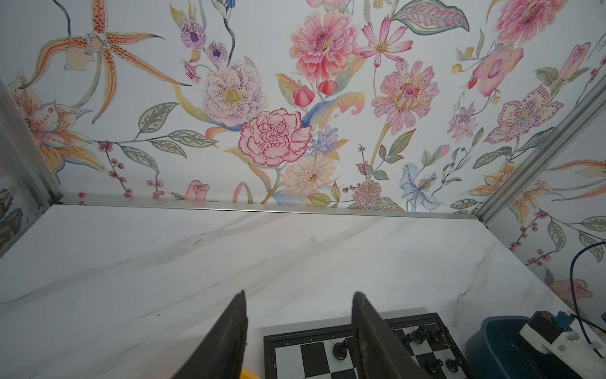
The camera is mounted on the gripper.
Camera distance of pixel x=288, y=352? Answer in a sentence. In camera coordinates, pixel x=288, y=352 has a depth of 295 millimetres.
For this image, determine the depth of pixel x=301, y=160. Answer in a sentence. Pixel x=301, y=160 lies at roughly 517 millimetres from the camera.
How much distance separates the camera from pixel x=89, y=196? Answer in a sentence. Seen from the camera, pixel x=89, y=196 lies at a depth of 459 millimetres.
